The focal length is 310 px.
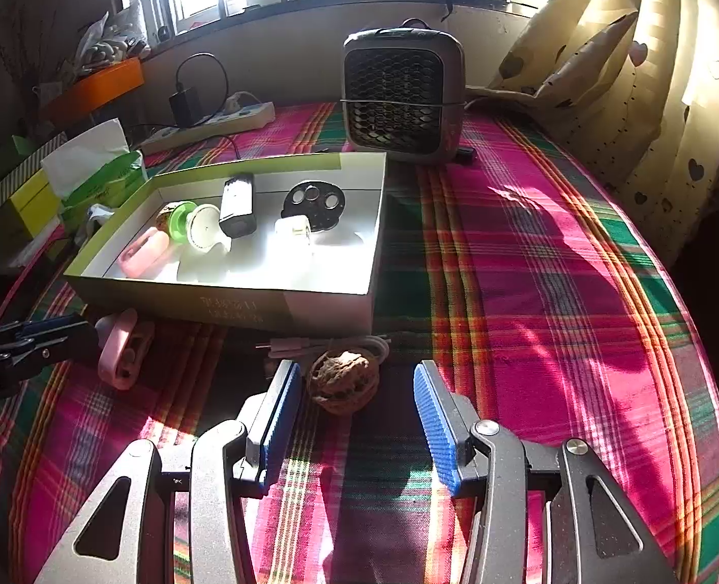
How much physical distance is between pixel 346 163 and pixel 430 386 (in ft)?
0.63

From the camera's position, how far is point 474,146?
1.044ft

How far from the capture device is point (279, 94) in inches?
20.64

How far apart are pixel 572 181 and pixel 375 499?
0.34m

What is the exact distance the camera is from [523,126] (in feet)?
1.27

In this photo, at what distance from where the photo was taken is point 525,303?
0.17m

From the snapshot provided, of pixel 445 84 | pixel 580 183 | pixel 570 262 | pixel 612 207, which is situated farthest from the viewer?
pixel 580 183

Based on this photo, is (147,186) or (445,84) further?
(147,186)

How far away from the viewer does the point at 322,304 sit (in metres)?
0.14

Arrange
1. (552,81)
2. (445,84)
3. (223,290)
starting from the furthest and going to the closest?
(552,81)
(445,84)
(223,290)

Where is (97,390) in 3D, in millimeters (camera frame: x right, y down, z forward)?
(-167, 64, 140)

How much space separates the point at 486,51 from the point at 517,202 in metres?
0.43

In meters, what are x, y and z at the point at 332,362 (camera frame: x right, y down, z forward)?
(-0.011, 0.028, 0.122)

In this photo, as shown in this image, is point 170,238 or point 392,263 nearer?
point 392,263

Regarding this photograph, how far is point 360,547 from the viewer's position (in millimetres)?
92

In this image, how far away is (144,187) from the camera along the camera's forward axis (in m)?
0.25

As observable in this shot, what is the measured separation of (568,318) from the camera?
0.509 feet

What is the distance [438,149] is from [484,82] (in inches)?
15.01

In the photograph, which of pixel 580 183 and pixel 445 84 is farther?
pixel 580 183

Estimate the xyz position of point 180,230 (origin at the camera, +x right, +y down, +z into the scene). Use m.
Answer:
(-0.136, -0.047, 0.207)

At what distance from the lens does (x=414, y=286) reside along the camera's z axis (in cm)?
18.0

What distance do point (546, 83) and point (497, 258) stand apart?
36.2cm
